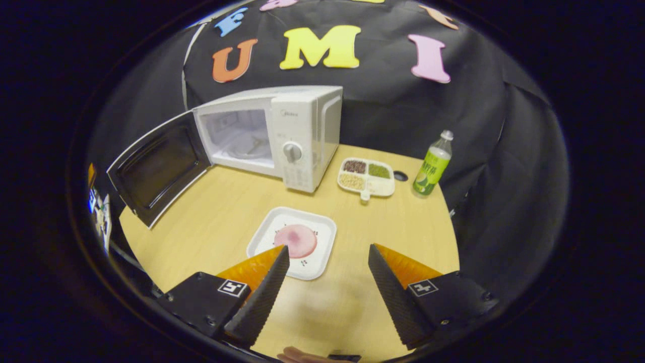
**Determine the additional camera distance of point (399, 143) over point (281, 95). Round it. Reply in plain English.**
Depth difference is 33 centimetres.

